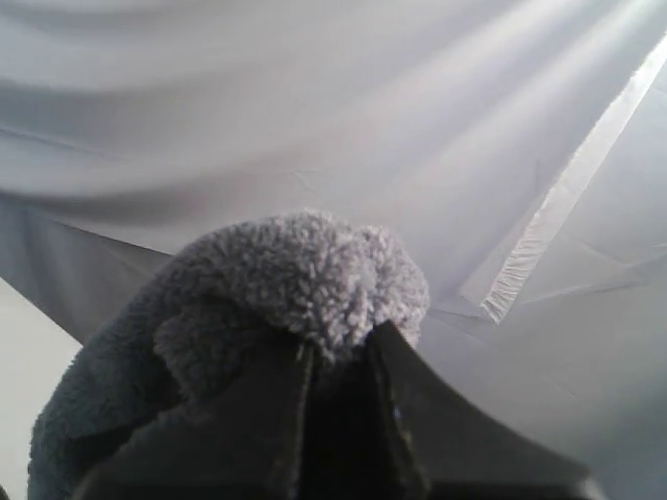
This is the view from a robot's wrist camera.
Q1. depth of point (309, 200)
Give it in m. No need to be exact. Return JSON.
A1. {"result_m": 1.03}

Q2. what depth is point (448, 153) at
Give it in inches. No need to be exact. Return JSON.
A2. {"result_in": 36}

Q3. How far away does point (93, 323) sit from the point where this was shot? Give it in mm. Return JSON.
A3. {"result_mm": 1306}

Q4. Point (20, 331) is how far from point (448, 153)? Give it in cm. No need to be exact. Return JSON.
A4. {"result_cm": 72}

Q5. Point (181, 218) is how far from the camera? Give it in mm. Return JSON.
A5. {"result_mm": 1150}

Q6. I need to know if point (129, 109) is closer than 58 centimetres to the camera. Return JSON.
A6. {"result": false}

